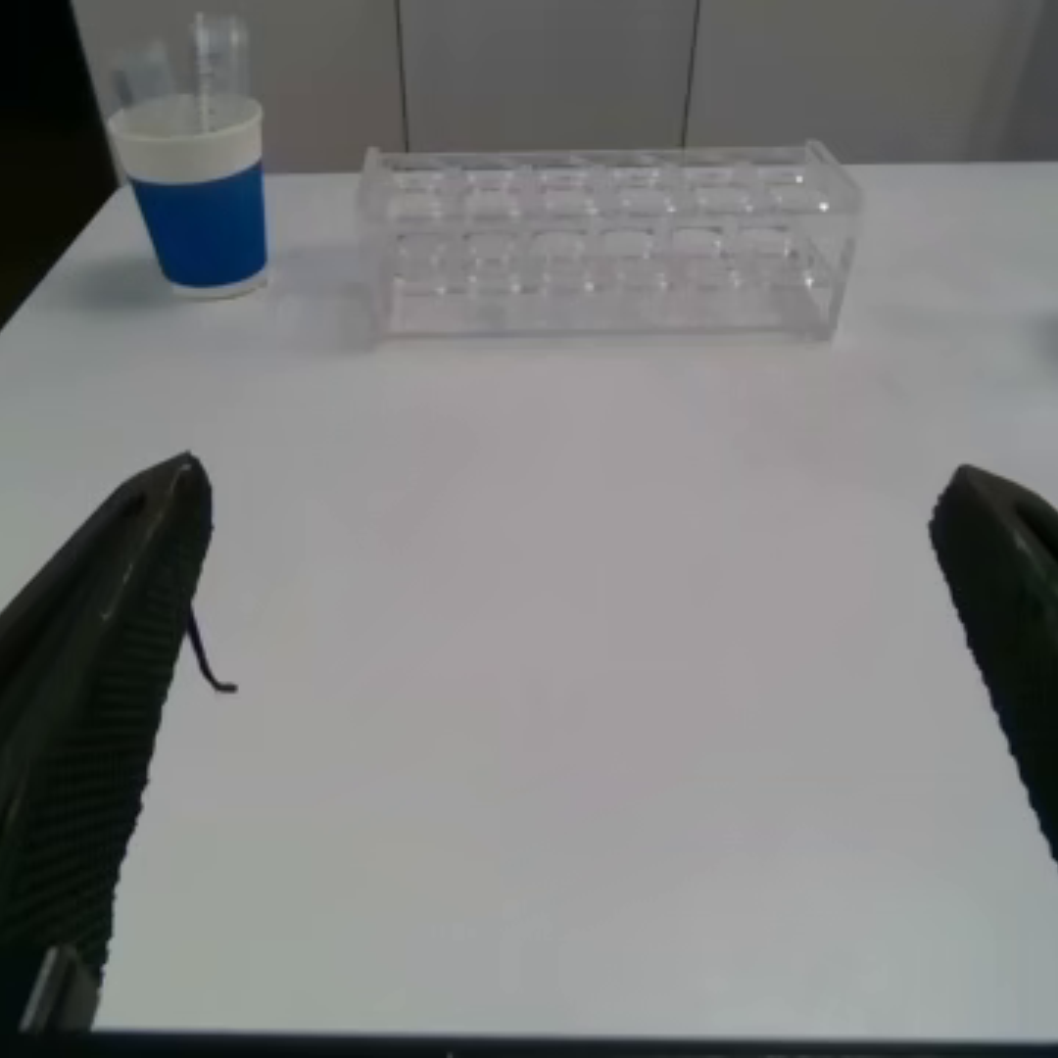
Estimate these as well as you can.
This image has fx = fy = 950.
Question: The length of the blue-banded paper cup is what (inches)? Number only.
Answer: 4.0

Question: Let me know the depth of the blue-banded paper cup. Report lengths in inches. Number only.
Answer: 18.8

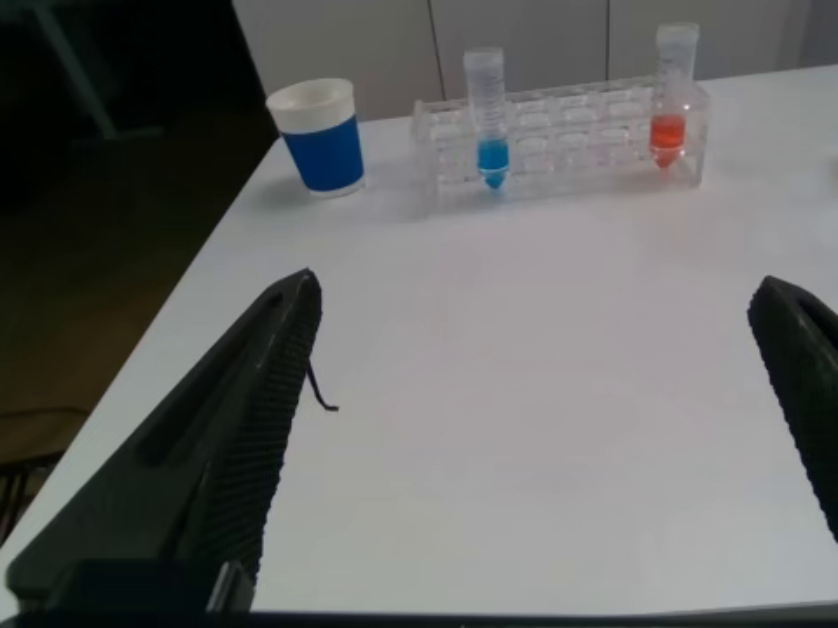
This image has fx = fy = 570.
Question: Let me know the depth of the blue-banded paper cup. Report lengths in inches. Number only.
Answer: 19.2

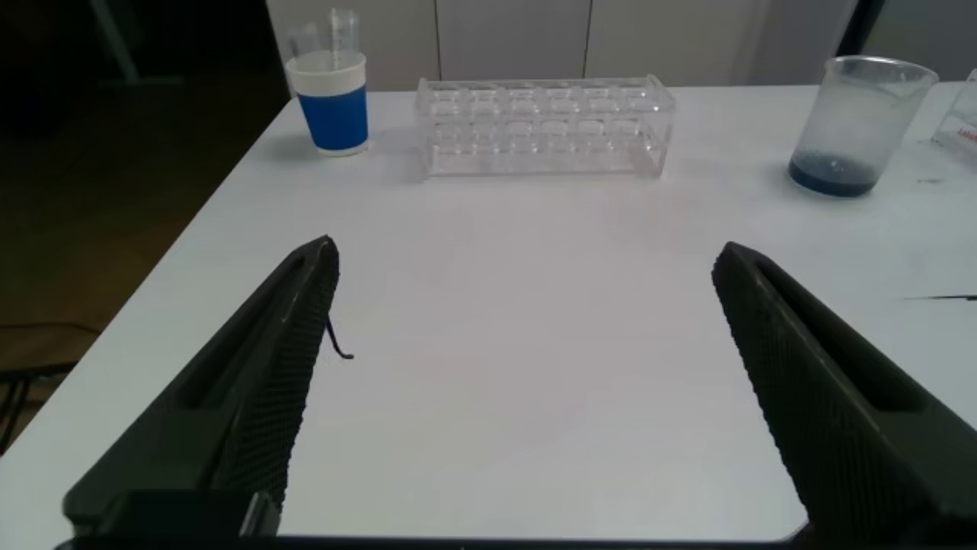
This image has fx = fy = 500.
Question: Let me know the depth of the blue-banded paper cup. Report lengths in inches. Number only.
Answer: 18.8

